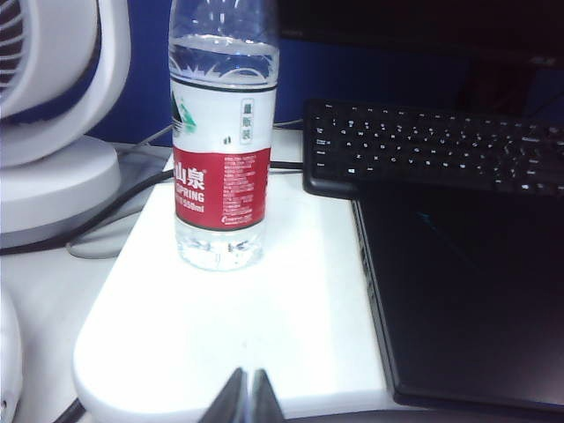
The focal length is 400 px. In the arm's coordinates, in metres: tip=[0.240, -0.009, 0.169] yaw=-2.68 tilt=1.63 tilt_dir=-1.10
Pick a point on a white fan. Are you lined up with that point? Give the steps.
White fan: at (59, 172)
Going straight down, the gripper lands: below the picture
Offset right in the picture ≈ -0.209 m
Offset up in the picture ≈ 0.291 m
Picture right, in the arm's axes = (cos(yaw), sin(yaw)) = (cos(-2.68), sin(-2.68)) = (-0.895, -0.445)
Picture up, in the arm's axes = (-sin(yaw), cos(yaw)) = (0.445, -0.895)
Move = offset right × picture right + offset up × picture up = -0.209 × (-0.895, -0.445) + 0.291 × (0.445, -0.895) = (0.317, -0.167) m
Goal = tip + move = (0.240, -0.009) + (0.317, -0.167) = (0.557, -0.176) m
Distance to move = √(0.317² + (-0.167)²) = 0.358 m
Lined up (within 0.02 m)? 0.358 ≥ 0.02, so no
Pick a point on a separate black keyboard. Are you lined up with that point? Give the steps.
Separate black keyboard: at (359, 143)
Going straight down, the gripper lands: below the picture
Offset right in the picture ≈ 0.084 m
Offset up in the picture ≈ 0.362 m
Picture right, in the arm's axes = (cos(yaw), sin(yaw)) = (cos(-2.68), sin(-2.68)) = (-0.895, -0.445)
Picture up, in the arm's axes = (-sin(yaw), cos(yaw)) = (0.445, -0.895)
Move = offset right × picture right + offset up × picture up = 0.084 × (-0.895, -0.445) + 0.362 × (0.445, -0.895) = (0.086, -0.361) m
Goal = tip + move = (0.240, -0.009) + (0.086, -0.361) = (0.326, -0.370) m
Distance to move = √(0.086² + (-0.361)²) = 0.371 m
Lined up (within 0.02 m)? 0.371 ≥ 0.02, so no
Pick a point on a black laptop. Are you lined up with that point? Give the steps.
Black laptop: at (464, 263)
Going straight down, the gripper lands: below the picture
Offset right in the picture ≈ 0.141 m
Offset up in the picture ≈ 0.181 m
Picture right, in the arm's axes = (cos(yaw), sin(yaw)) = (cos(-2.68), sin(-2.68)) = (-0.895, -0.445)
Picture up, in the arm's axes = (-sin(yaw), cos(yaw)) = (0.445, -0.895)
Move = offset right × picture right + offset up × picture up = 0.141 × (-0.895, -0.445) + 0.181 × (0.445, -0.895) = (-0.046, -0.225) m
Goal = tip + move = (0.240, -0.009) + (-0.046, -0.225) = (0.194, -0.234) m
Distance to move = √((-0.046)² + (-0.225)²) = 0.230 m
Lined up (within 0.02 m)? 0.230 ≥ 0.02, so no
